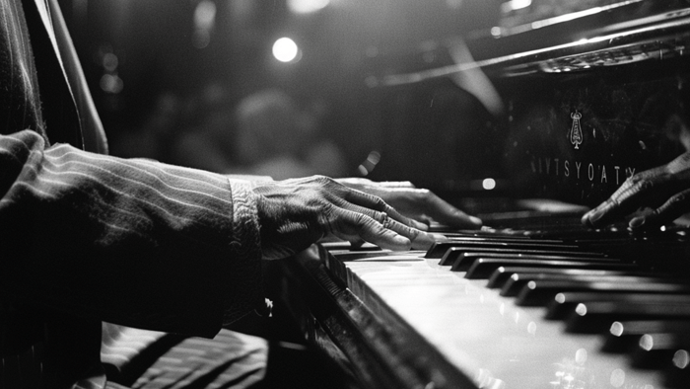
Q: The black piano key seen at <493, 264>: how long?
A: 85 millimeters
